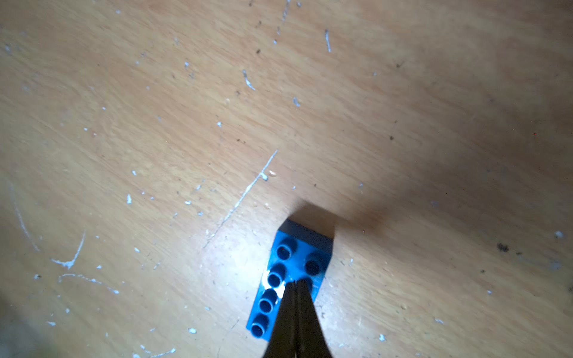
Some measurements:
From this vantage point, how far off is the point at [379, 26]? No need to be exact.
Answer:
10 cm
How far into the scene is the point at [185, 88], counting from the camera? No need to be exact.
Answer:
13 cm
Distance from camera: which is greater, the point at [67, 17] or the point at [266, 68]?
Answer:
the point at [67, 17]
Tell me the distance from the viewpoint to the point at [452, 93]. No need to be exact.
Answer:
10 cm
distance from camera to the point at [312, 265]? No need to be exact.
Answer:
10 cm
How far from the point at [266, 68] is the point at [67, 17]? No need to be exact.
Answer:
16 cm
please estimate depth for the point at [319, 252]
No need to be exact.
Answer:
10 cm
